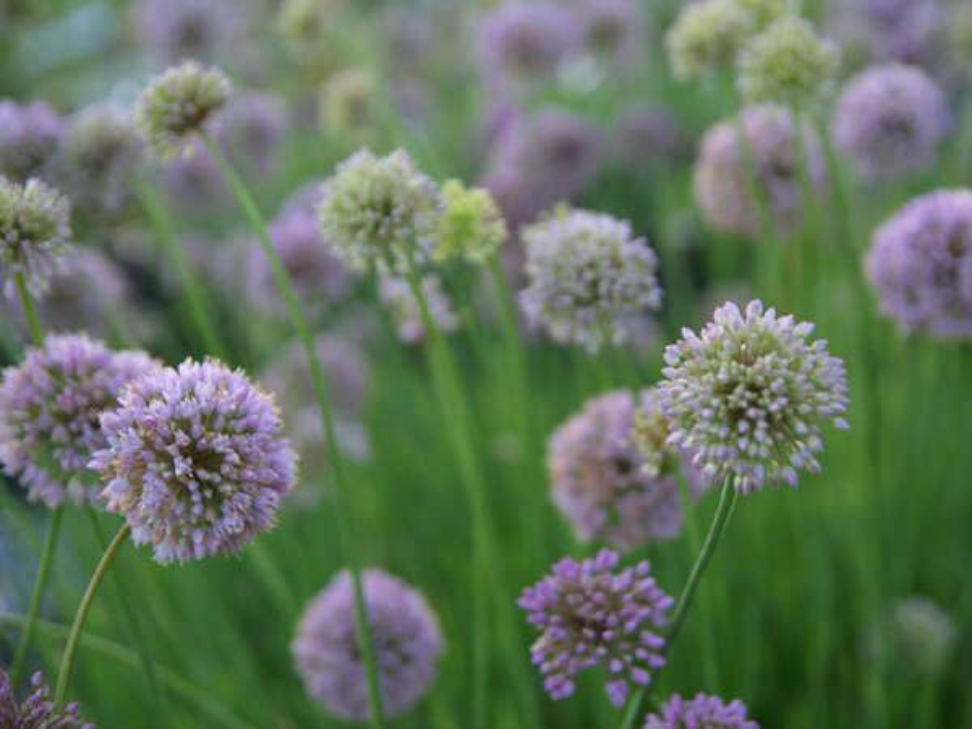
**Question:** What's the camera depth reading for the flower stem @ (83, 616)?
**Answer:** 26.2 cm

